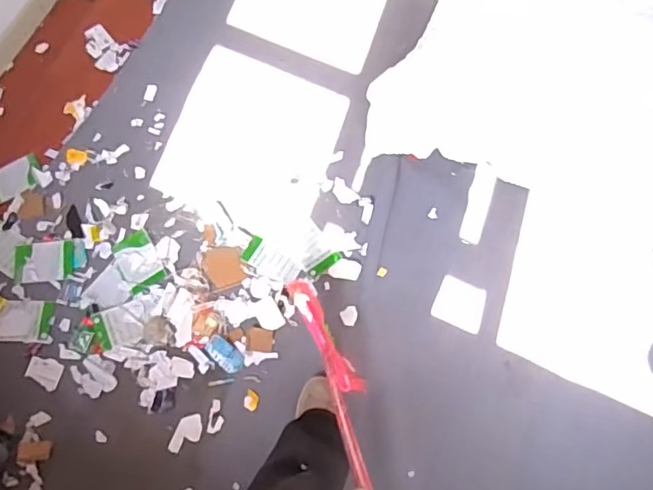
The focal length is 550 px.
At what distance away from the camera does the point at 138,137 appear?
1.776 metres

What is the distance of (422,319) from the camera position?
1593 mm

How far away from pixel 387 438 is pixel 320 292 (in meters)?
0.445

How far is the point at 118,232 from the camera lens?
1676mm

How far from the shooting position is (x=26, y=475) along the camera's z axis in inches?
57.19

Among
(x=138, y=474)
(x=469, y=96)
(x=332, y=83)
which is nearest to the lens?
(x=138, y=474)

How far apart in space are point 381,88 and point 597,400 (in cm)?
106.8

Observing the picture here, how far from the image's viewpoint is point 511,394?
154.4cm

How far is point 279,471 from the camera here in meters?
1.109

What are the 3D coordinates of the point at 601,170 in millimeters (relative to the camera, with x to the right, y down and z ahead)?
(811, -219, 1615)

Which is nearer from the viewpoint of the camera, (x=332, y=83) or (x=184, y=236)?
(x=184, y=236)

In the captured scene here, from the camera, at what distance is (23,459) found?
1454 mm

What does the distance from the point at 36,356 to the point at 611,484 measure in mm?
1635

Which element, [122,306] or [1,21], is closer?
[122,306]

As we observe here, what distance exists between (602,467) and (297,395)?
2.789ft

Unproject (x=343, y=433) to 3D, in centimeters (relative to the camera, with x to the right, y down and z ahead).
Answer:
(2.9, 32.5, 94.4)

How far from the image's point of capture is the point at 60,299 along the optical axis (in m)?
1.597

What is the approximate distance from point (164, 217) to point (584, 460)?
1388 mm

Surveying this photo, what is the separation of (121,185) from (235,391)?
74.2 centimetres

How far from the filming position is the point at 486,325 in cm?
159.4

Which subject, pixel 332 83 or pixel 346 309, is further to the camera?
pixel 332 83

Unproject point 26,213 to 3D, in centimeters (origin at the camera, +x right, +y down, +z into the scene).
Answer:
(-93.3, -9.8, 170.4)

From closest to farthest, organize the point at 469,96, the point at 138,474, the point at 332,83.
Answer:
1. the point at 138,474
2. the point at 469,96
3. the point at 332,83
